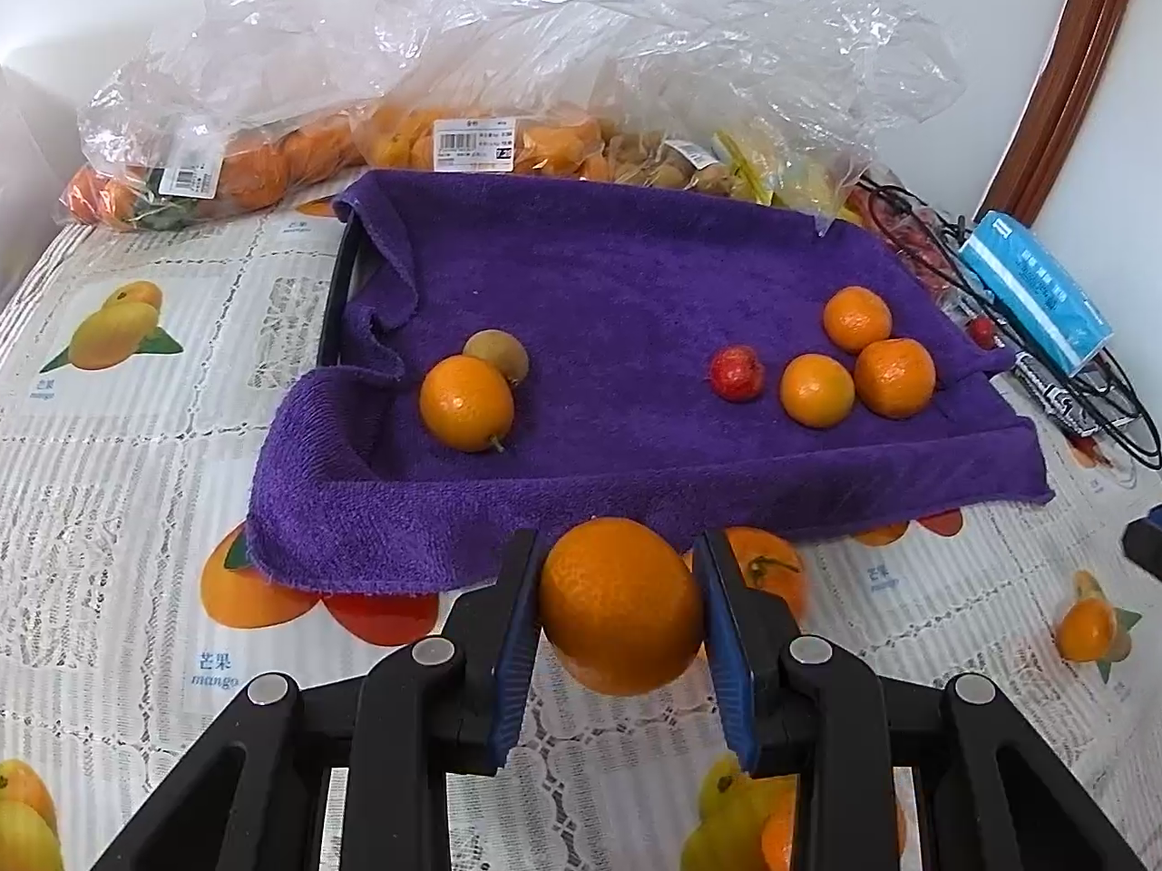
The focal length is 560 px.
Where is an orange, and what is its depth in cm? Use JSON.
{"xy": [620, 604], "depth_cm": 9.2}
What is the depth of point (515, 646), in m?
0.08
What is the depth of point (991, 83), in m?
0.47
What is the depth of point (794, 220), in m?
0.35
